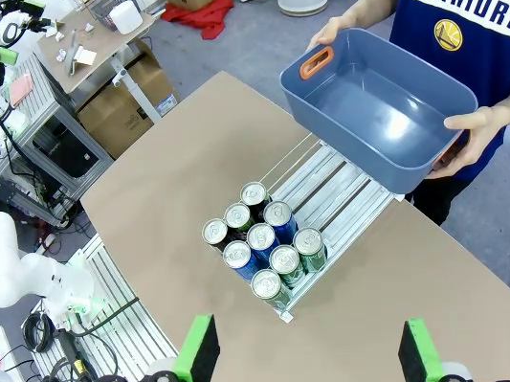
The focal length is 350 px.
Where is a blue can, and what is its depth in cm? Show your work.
Pixel: (277, 212)
Endpoints: (273, 228), (292, 214)
Size in the image = √((292 - 273)² + (228 - 214)²) = 24 px
Physical size ≈ 4.3 cm
Depth = focal length × physical size / size in the image = 350 × 4.3 / 24 = 62.7 cm
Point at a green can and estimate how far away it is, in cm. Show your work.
Pixel: (309, 244)
Endpoints: (299, 254), (323, 244)
Size in the image = √((323 - 299)² + (254 - 244)²) = 26 px
Physical size ≈ 4.4 cm
Depth = focal length × physical size / size in the image = 350 × 4.4 / 26 = 59.2 cm
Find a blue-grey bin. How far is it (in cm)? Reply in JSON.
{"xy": [371, 99], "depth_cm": 59.4}
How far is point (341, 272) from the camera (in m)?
0.716
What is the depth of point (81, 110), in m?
1.709
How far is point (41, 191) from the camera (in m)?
1.753
